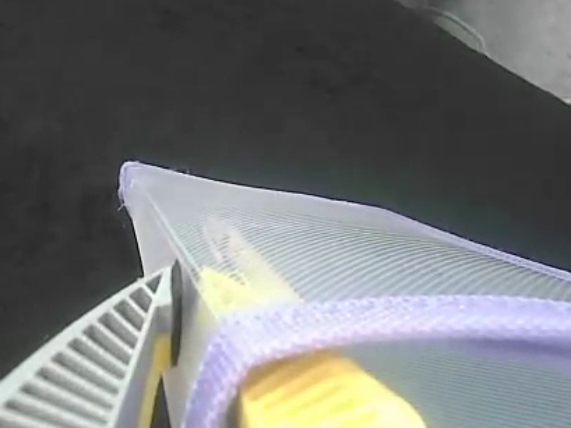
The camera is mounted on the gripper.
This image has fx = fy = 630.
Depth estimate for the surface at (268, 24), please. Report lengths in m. around 0.37 m
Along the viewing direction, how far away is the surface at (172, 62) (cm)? around 34 cm
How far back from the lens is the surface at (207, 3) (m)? around 0.37 m
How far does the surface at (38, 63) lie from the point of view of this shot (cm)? around 32 cm
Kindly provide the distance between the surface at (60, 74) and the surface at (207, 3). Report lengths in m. around 0.10 m
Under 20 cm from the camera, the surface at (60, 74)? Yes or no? no
